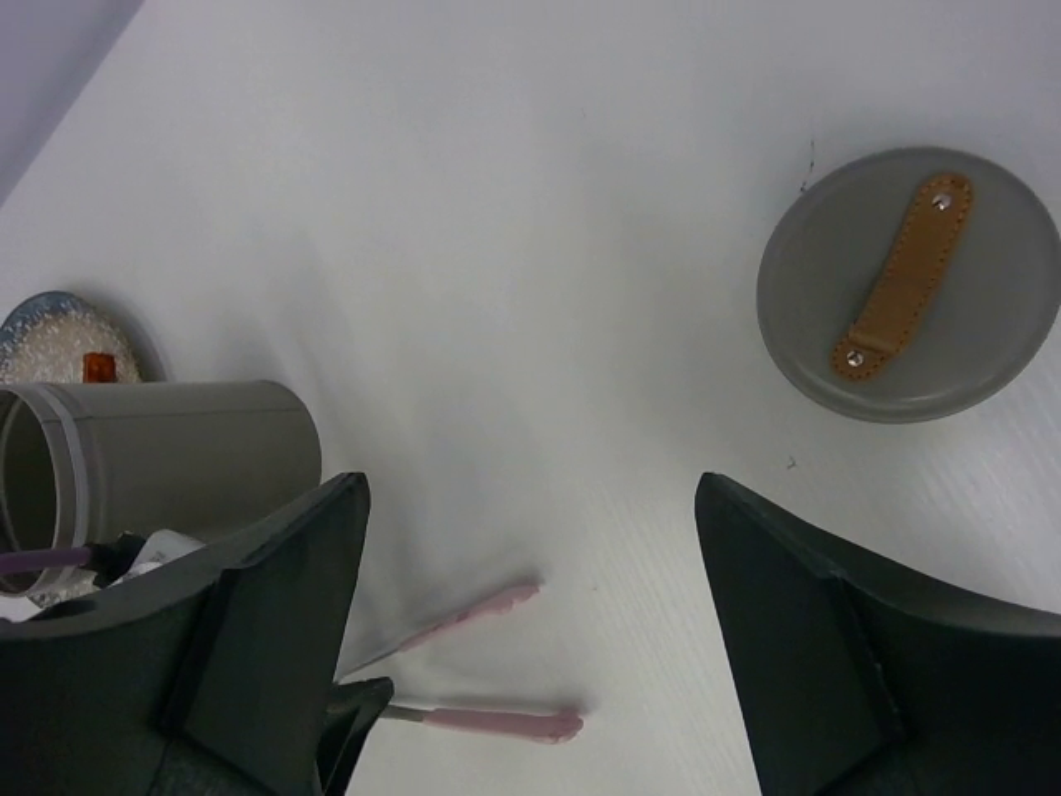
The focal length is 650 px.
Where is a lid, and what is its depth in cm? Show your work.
Position in the image: (978, 332)
Opposite edges: (908, 148), (908, 422)
Size in pixels = 422 - 148 = 274 px
Real size ≈ 10.7 cm
Distance = focal length * real size / size in pixels = 650 * 10.7 / 274 = 25.4 cm
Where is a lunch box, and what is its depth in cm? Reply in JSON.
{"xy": [183, 451], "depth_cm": 34.4}
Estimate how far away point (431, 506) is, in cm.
38.4
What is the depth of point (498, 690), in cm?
36.7
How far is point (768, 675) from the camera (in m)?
0.11
